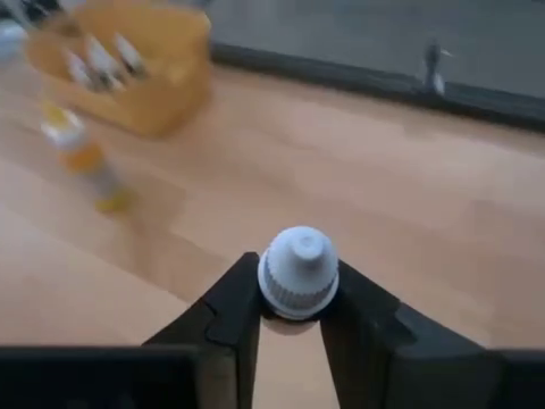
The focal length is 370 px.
Input: Report the depth value at the white-capped bottle at pixel 298,270.
a. 113 mm b. 76 mm
Output: b
Input: How far would I have to move to get from the white-capped bottle at pixel 298,270 to the spot at pixel 267,119 in a straight line?
a. 167 mm b. 356 mm
Output: b
Input: please estimate depth for the spot at pixel 13,36
a. 339 mm b. 567 mm c. 1587 mm d. 948 mm
Output: b
Input: I need to know which of the spot at pixel 405,295 and the spot at pixel 251,314 is farther from the camera.
a. the spot at pixel 251,314 b. the spot at pixel 405,295
Output: b
Input: Does the spot at pixel 267,119 appear deeper in the image than the spot at pixel 484,311?
a. No b. Yes
Output: b
Input: Camera-wise, the spot at pixel 341,315 or the spot at pixel 520,33, which is closer?
a. the spot at pixel 341,315 b. the spot at pixel 520,33
Output: a
